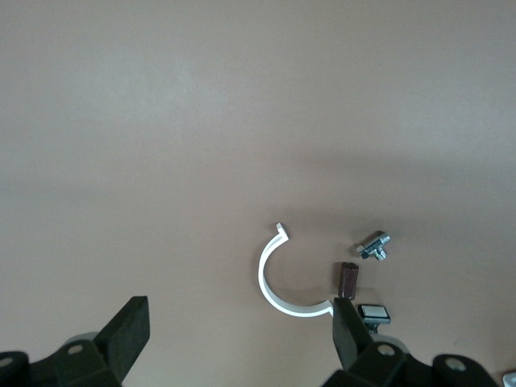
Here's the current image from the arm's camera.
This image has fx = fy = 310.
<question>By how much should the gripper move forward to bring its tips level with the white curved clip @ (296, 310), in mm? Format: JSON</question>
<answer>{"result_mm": 387}</answer>
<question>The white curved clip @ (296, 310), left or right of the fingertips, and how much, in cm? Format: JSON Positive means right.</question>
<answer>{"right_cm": 7.4}</answer>
